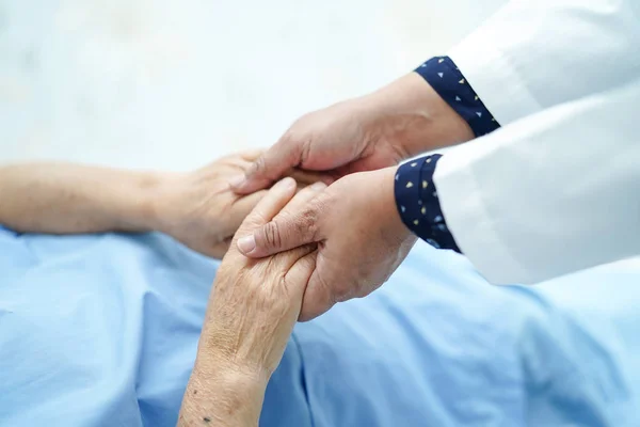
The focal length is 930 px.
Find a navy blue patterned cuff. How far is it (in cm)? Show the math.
Position in the image: (422, 202)
Edges: (410, 161), (437, 247)
Apparent size = sqrt((437 - 410)^2 + (247 - 161)^2) = 90 px
Physical size ≈ 7.0 cm
Distance from the camera = focal length * physical size / apparent size = 930 * 7.0 / 90 = 72.3 cm
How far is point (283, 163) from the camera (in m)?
0.910
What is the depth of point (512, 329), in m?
0.857
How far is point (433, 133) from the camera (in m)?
0.899
